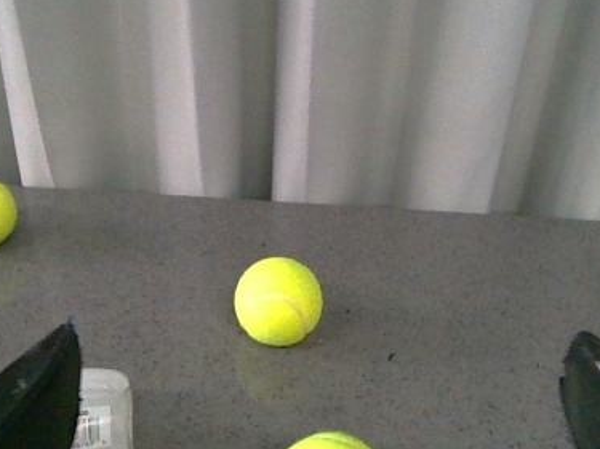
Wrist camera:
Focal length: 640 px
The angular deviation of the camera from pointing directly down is 59°.
